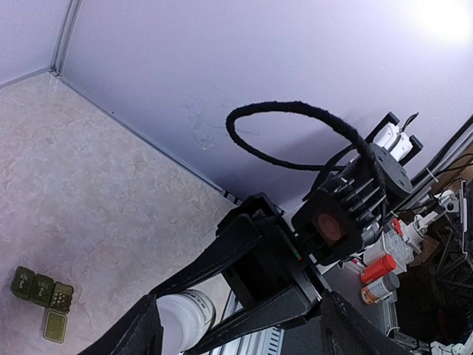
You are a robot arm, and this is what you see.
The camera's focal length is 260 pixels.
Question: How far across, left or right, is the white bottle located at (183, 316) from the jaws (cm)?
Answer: left 2.7

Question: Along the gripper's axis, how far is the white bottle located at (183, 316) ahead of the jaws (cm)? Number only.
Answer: 0.8

